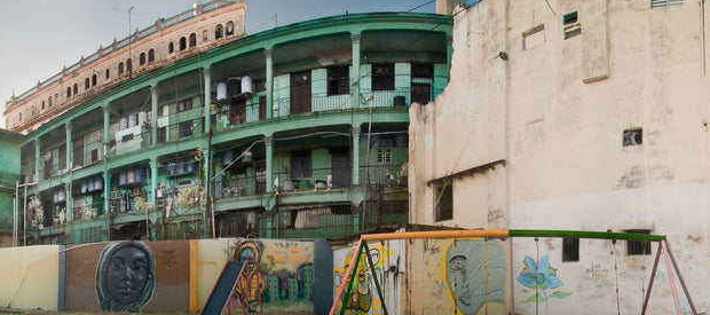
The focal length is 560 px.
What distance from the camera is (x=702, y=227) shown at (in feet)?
46.6

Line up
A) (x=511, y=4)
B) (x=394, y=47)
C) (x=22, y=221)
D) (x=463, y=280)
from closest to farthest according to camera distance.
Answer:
(x=463, y=280), (x=511, y=4), (x=394, y=47), (x=22, y=221)

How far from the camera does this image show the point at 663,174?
14.5 meters

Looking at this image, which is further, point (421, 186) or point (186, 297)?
point (421, 186)

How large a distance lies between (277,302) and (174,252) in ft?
11.1

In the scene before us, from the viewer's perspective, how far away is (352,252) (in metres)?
14.7

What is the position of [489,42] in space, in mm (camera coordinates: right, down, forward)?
(3994, -3484, 17882)

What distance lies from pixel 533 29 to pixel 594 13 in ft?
5.66

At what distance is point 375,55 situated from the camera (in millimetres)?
25962

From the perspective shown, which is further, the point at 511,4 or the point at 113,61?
the point at 113,61

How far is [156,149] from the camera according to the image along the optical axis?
27059mm

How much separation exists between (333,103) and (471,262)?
1227 centimetres

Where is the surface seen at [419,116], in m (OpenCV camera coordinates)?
(2.28, -1.52, 21.24)

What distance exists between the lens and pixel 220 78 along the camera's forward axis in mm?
27895

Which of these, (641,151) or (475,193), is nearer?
(641,151)

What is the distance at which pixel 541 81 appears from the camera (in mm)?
16324

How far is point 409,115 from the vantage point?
2238 cm

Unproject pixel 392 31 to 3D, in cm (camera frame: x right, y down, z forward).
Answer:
(145, -524, 2386)

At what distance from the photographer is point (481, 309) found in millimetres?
14633

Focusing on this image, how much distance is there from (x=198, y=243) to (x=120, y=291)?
9.08 ft

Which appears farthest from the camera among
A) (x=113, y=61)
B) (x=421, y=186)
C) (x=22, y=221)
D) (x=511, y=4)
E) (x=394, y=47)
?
(x=113, y=61)

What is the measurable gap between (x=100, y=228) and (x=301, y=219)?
41.4ft

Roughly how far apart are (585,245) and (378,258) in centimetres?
532
